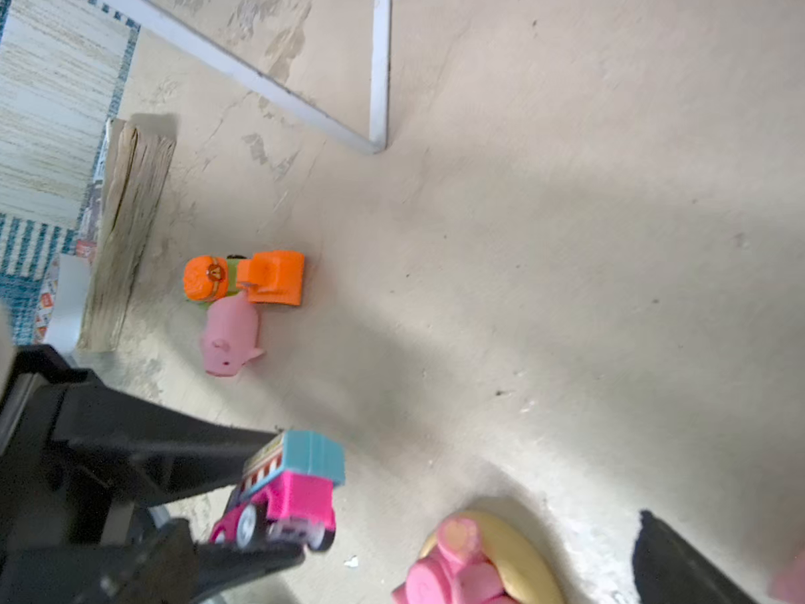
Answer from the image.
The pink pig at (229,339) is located 21 centimeters from the end effector's fingertips.
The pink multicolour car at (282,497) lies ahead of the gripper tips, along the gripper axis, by 4 centimeters.
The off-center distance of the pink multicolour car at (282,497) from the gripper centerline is 4 centimeters left.
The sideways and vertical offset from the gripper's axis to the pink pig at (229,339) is 11 centimeters left and 6 centimeters down.
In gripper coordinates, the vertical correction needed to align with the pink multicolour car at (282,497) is 3 centimeters down.
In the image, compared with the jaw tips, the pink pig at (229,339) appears higher.
